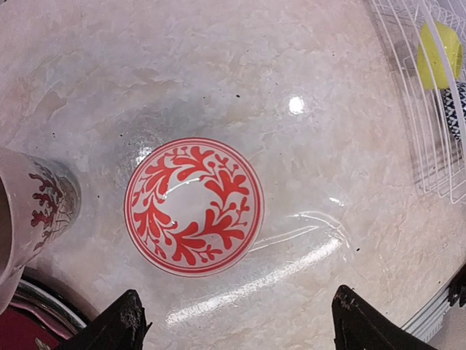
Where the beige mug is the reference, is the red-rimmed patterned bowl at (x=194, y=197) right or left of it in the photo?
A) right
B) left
A) right
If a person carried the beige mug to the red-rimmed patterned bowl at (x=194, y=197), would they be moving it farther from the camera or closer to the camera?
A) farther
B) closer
A) farther
